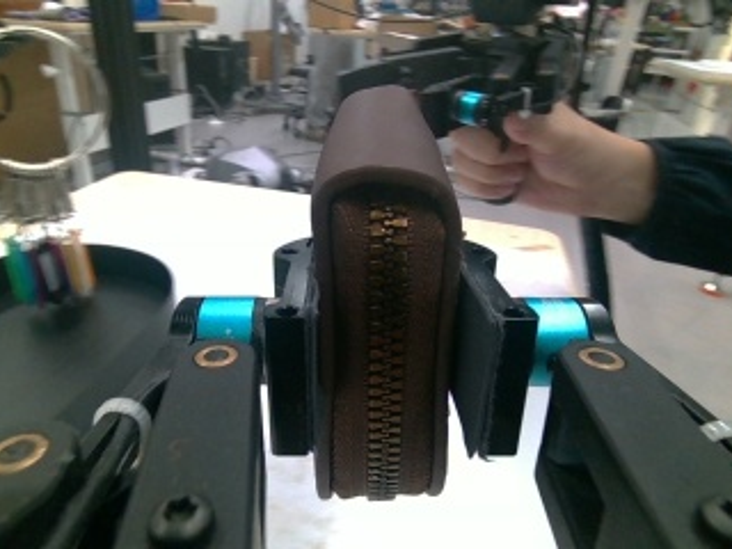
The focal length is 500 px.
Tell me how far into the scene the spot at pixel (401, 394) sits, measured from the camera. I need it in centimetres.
Around 9.2cm

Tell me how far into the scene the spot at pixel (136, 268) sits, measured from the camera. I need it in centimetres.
Around 37.7cm

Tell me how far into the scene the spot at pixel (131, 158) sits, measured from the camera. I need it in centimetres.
Around 128.3cm

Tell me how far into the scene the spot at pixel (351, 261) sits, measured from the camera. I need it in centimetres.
Around 8.3cm

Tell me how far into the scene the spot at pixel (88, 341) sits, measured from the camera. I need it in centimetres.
Around 32.1cm

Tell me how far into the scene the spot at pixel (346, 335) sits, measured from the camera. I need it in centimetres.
Around 8.8cm

